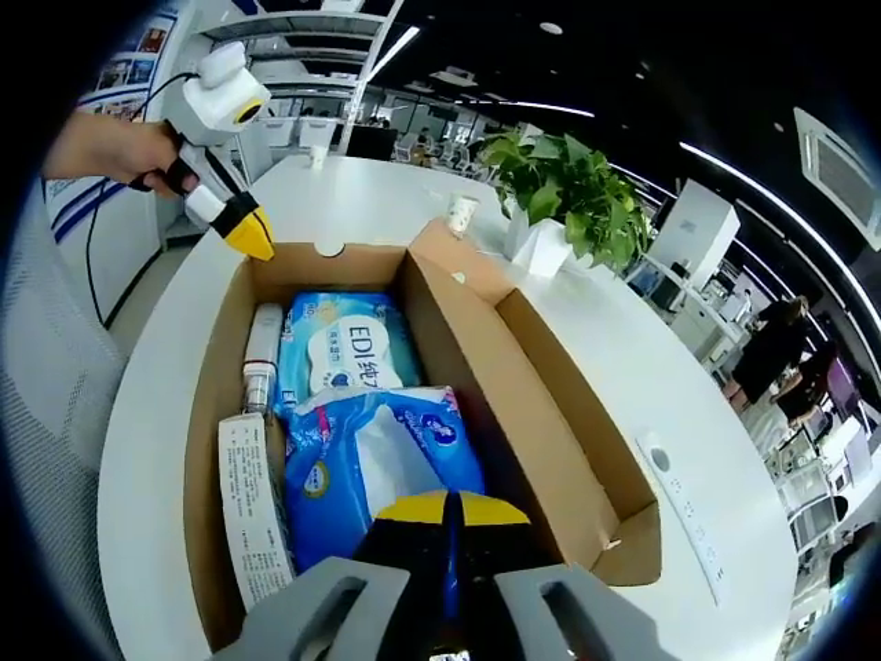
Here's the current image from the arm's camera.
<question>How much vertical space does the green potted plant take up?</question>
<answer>About 26.5 cm</answer>
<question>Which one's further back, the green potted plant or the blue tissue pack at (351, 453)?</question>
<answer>The green potted plant</answer>
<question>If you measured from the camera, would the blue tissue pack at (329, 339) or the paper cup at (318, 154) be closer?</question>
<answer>The blue tissue pack</answer>
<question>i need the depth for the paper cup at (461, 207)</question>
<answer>About 59.4 cm</answer>
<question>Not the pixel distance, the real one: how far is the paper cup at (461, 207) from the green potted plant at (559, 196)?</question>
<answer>About 23.6 cm</answer>
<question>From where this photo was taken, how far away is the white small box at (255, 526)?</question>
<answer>About 9.0 cm</answer>
